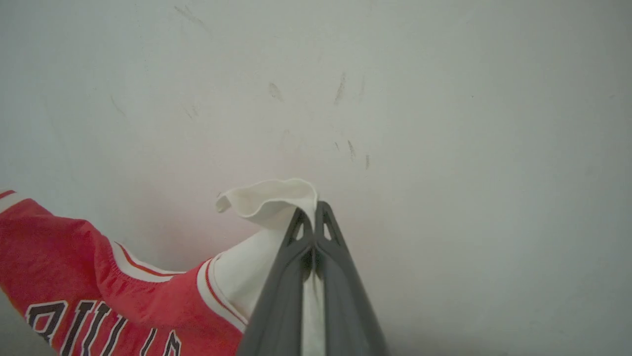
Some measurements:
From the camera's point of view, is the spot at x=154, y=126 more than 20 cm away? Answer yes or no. Yes
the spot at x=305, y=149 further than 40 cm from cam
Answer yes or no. No
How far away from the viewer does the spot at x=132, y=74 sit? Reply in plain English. The spot at x=132, y=74 lies at roughly 25.8 cm from the camera.
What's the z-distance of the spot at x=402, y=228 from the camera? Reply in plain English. The scene depth at the spot at x=402, y=228 is 27.9 cm.
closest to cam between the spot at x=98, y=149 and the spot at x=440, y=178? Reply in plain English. Looking at the spot at x=98, y=149 and the spot at x=440, y=178, what sits nearer the lens is the spot at x=440, y=178.
